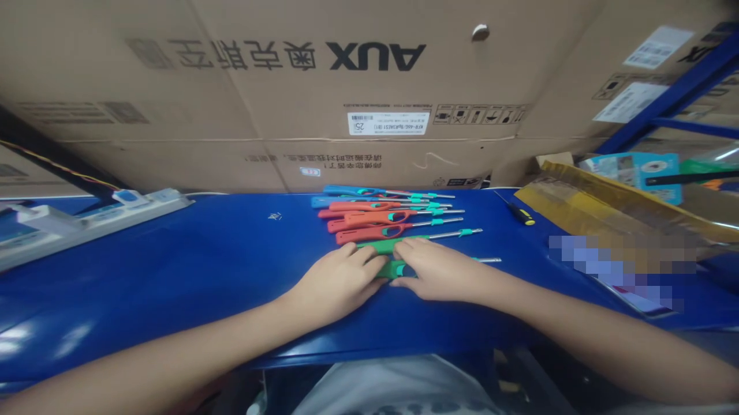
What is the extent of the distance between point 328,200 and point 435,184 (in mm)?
279

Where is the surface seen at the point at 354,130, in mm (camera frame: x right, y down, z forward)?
(-40, -191, 346)

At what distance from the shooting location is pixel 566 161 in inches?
17.05

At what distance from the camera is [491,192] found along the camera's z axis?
0.50 metres

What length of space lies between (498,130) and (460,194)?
19.1 cm

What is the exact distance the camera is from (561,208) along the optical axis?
382 millimetres

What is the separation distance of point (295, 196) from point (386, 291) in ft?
1.13

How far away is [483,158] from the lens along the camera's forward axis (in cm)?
42.0

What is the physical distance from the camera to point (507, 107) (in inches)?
12.85

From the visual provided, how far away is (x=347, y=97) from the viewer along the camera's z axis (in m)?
0.29

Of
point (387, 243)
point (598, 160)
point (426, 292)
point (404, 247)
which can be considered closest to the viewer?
point (426, 292)

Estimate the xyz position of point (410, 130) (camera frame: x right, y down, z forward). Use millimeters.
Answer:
(67, -193, 349)

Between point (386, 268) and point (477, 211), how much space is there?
28.0 centimetres

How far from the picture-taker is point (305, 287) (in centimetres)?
20.6

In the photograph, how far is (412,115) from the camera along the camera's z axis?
328mm

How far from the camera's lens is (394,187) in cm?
48.5

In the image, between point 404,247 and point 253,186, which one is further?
point 253,186

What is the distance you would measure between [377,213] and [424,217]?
100mm

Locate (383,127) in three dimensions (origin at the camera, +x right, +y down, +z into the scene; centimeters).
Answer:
(1.5, -19.6, 34.2)

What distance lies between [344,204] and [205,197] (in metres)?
0.36

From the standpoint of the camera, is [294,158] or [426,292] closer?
[426,292]

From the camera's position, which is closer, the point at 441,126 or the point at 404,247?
the point at 404,247

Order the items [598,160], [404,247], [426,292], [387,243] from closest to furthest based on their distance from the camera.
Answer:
[426,292] → [404,247] → [387,243] → [598,160]
